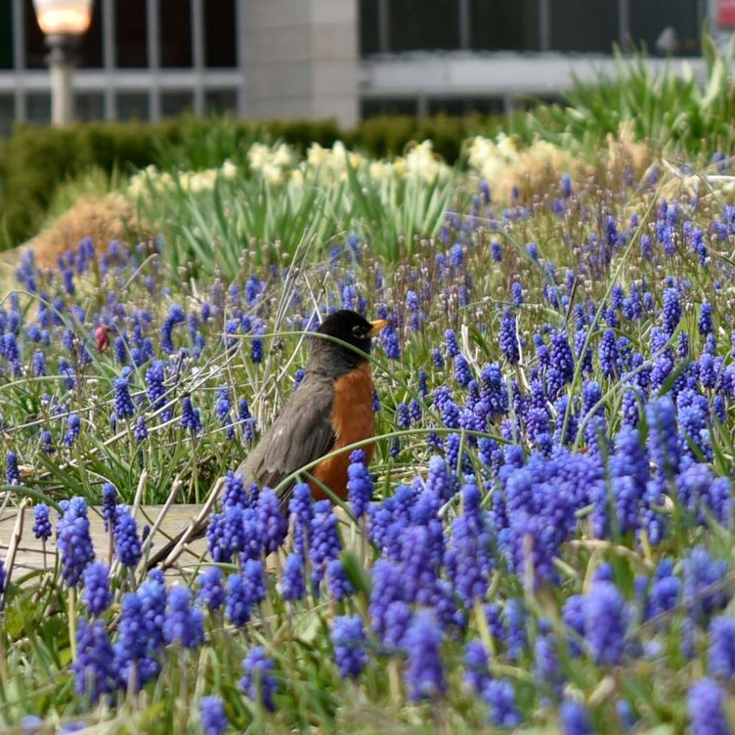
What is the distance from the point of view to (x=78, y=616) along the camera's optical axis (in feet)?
9.54

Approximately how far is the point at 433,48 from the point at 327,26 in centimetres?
211

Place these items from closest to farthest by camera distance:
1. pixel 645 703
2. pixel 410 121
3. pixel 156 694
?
pixel 645 703, pixel 156 694, pixel 410 121

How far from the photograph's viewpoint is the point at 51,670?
2736mm

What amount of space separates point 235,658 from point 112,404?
7.15ft

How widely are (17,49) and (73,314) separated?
2038 cm

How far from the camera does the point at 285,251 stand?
6981mm

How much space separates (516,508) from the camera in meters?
2.38

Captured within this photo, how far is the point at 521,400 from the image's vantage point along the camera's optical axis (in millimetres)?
3863

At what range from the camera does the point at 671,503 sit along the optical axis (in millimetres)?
2895

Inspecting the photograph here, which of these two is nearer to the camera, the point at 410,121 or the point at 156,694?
the point at 156,694

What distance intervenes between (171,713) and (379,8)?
952 inches

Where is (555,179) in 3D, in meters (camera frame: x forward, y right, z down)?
(8.11, 0.90, -0.90)

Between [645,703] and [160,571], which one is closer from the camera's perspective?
[645,703]

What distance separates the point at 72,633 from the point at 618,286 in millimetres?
2361

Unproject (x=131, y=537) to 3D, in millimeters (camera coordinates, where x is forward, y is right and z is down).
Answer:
(2780, -387, 278)

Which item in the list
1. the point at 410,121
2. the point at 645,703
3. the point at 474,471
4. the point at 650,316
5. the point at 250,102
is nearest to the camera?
the point at 645,703

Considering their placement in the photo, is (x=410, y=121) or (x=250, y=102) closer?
(x=410, y=121)

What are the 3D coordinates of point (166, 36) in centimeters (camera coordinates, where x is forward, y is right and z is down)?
(2559, -304, -502)

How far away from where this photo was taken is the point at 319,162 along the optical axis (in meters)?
9.95

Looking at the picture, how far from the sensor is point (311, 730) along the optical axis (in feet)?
7.98

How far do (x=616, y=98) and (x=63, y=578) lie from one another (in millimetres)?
7547

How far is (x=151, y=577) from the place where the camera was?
257 cm
